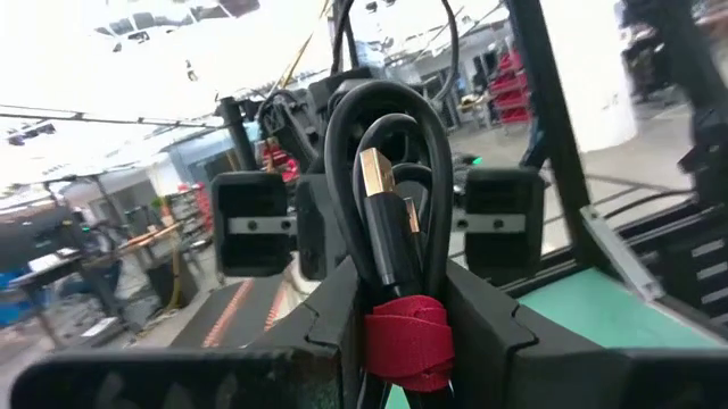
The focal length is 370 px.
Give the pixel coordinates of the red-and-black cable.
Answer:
(393, 228)

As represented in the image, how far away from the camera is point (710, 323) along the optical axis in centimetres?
40.4

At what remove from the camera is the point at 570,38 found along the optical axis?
11.668 ft

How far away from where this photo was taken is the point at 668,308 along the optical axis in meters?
0.45

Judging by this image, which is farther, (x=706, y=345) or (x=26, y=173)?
(x=26, y=173)

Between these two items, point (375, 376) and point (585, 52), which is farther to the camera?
point (585, 52)

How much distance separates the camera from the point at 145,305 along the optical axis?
3.58 m

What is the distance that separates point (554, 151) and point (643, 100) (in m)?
4.91

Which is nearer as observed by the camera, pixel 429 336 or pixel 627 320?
pixel 429 336

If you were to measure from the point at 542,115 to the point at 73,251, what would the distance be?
164.55 inches

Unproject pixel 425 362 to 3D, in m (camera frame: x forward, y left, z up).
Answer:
(0.081, -0.013, -0.034)

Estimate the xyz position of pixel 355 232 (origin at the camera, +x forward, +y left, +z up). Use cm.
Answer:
(9.4, 0.3, -0.6)

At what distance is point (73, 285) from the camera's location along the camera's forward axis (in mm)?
3449

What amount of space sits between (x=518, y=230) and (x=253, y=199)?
0.15 meters

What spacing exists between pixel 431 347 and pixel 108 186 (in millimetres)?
5201

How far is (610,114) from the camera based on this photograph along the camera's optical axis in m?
3.65

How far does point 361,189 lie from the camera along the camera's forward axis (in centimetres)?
9.8

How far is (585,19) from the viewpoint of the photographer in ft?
11.49
